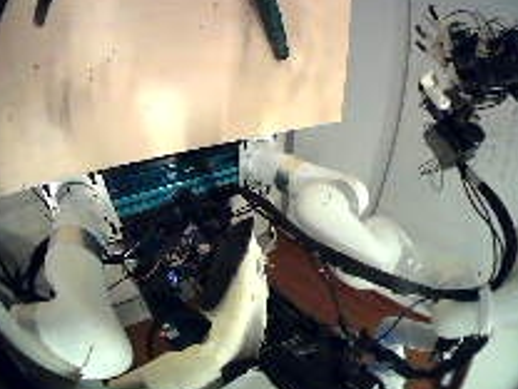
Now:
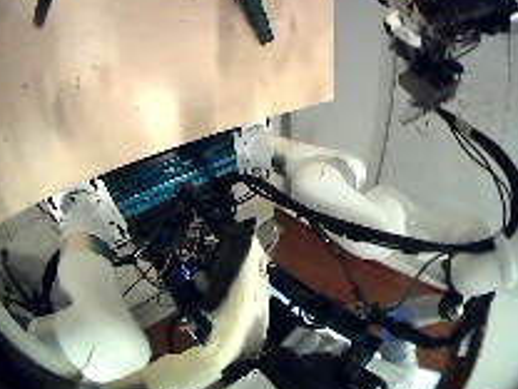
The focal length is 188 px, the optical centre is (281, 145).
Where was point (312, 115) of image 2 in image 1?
[318, 132]
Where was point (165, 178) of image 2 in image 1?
[164, 182]
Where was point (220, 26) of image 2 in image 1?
[238, 37]
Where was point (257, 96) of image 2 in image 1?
[267, 111]
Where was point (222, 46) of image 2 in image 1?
[238, 58]
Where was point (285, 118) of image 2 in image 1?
[290, 134]
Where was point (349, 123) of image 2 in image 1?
[354, 145]
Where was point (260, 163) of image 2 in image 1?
[262, 177]
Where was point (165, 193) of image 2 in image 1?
[163, 197]
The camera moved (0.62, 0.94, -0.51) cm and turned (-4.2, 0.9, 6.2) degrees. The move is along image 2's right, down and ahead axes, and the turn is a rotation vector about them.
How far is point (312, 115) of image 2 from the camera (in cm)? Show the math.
Same point in image 1: (318, 132)
Lens distortion: small
Corrected for the turn = (318, 132) rotated by (4.2, -0.9, -6.2) degrees = (313, 114)
Shift in x = 313 − 312 = 1 px, too small to triangulate
Estimated depth ≈ 138.3 cm
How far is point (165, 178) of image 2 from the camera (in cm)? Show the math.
Same point in image 1: (164, 182)
Lens distortion: too large to triangulate
Estimated depth ≈ 38.4 cm
